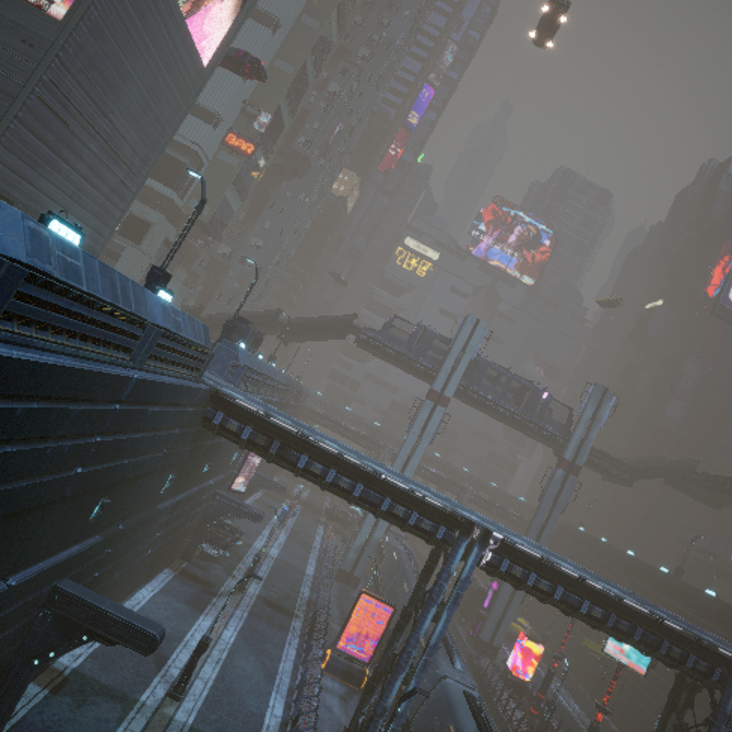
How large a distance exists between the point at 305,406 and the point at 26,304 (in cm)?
5558

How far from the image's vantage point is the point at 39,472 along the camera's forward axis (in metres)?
11.2

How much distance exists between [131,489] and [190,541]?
54.3 ft

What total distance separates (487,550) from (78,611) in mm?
15447

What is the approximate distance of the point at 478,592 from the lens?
49.3m

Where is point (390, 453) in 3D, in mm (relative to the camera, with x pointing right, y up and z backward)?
(3678, -12833, -70362)

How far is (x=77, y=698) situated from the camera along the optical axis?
17989mm

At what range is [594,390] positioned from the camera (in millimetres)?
45174

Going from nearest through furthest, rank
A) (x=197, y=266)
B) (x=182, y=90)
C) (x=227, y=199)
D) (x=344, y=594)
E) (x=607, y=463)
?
(x=182, y=90) → (x=344, y=594) → (x=607, y=463) → (x=227, y=199) → (x=197, y=266)

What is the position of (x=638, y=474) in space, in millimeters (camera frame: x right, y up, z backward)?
(27016, -10746, -46106)

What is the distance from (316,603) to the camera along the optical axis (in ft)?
112

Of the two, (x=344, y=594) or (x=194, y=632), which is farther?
(x=344, y=594)

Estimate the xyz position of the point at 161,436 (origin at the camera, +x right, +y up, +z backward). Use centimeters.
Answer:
(-722, -252, -1751)

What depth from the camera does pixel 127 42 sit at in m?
22.5

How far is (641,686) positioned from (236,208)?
62.6 m

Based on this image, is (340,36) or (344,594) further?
(340,36)

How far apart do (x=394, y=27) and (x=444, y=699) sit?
83.3m

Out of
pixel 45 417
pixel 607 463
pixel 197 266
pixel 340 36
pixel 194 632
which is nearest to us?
pixel 45 417

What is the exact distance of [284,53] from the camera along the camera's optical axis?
52926mm

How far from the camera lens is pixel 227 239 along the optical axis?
225 ft

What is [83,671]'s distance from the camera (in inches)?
763

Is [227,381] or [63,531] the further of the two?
[227,381]

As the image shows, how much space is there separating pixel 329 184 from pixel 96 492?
70.4 meters
